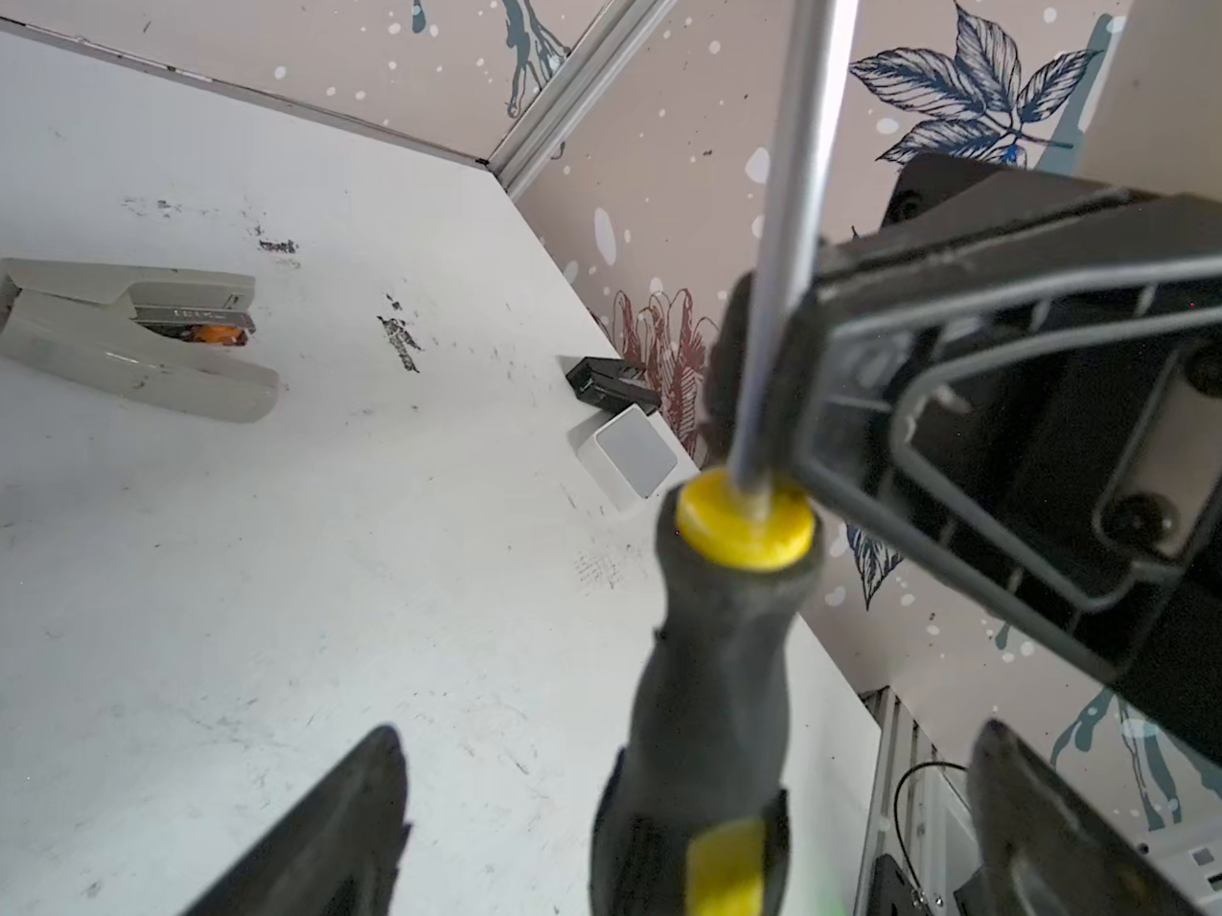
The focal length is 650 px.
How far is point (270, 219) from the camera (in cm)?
43.3
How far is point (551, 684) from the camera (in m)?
0.373
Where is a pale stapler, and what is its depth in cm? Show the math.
Pixel: (137, 336)
Endpoints: (130, 400), (141, 266)
Span in pixels = √((141 - 130)² + (400 - 266)²) = 134 px
Physical span ≈ 5.9 cm
Depth = focal length × physical span / span in pixels = 650 × 5.9 / 134 = 28.6 cm
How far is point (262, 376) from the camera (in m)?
0.320
